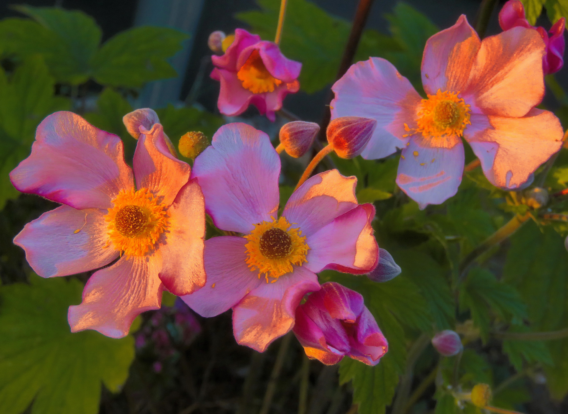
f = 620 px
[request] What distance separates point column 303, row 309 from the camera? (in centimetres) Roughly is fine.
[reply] 15 cm.
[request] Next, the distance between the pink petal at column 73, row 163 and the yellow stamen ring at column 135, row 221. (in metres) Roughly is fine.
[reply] Just about 0.02 m.
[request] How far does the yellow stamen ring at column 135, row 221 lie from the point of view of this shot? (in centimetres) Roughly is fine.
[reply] 17 cm.
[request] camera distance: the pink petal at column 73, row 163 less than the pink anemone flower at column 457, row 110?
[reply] yes
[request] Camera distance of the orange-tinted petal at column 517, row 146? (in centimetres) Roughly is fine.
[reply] About 19 cm from the camera.
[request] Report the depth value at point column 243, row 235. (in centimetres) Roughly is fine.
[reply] The camera is 18 cm from point column 243, row 235.
